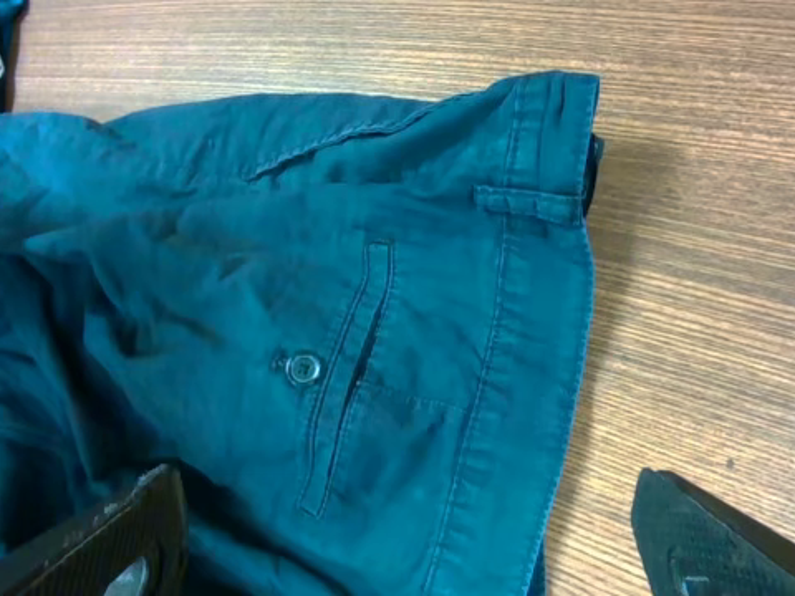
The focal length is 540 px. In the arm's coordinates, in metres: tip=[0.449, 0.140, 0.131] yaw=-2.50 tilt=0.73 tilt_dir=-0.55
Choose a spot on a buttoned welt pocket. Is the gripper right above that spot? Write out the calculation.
Buttoned welt pocket: at (338, 373)
Where the gripper would land: (523, 457)
Offset right in the image: about -0.081 m
Offset up in the image: about 0.035 m
Image right, in the arm's axes = (cos(yaw), sin(yaw)) = (cos(-2.50), sin(-2.50)) = (-0.801, -0.598)
Image up, in the arm's axes = (-sin(yaw), cos(yaw)) = (0.598, -0.801)
Move = offset right * image right + offset up * image up = -0.081 * (-0.801, -0.598) + 0.035 * (0.598, -0.801) = (0.086, 0.020) m
New position = tip + move = (0.449, 0.140) + (0.086, 0.020) = (0.535, 0.160) m
Distance to move = sqrt(0.086^2 + 0.020^2) = 0.088 m
Lined up (within 0.02 m)? 0.088 >= 0.02, so no
